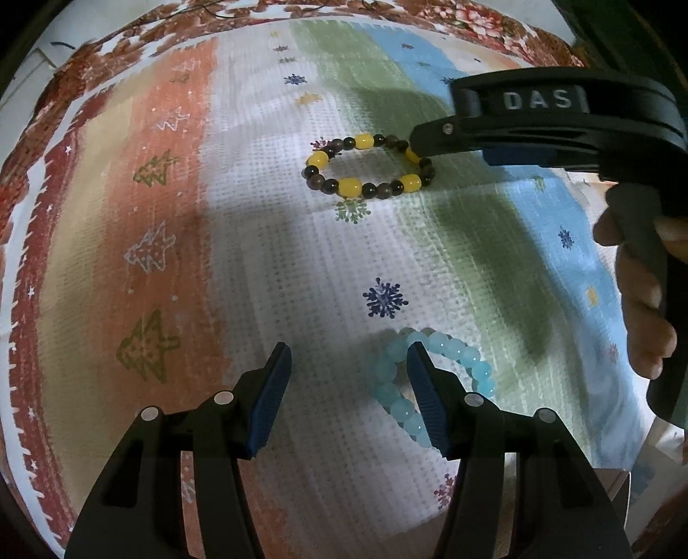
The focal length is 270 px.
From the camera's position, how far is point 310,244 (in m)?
0.144

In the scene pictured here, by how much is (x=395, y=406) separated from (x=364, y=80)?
286 millimetres

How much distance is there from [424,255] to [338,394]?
92 millimetres

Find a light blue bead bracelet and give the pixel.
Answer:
[454, 349]

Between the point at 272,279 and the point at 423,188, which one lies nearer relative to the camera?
the point at 272,279

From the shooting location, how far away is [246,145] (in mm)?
163

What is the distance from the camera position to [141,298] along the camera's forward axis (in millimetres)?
118

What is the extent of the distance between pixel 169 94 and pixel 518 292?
37.5 centimetres

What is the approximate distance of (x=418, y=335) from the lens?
13.4 cm

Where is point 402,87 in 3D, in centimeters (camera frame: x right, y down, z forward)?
(5.6, -20.7, 21.7)

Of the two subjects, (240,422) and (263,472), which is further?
(263,472)

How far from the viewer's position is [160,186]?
144 millimetres

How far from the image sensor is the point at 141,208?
137 millimetres

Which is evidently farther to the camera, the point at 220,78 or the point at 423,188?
the point at 220,78

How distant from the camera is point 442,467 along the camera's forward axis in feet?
0.362

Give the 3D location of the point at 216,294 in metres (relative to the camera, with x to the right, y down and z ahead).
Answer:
(-0.069, 0.005, 0.127)

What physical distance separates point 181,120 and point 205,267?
6.30 inches

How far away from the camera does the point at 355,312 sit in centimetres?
13.4
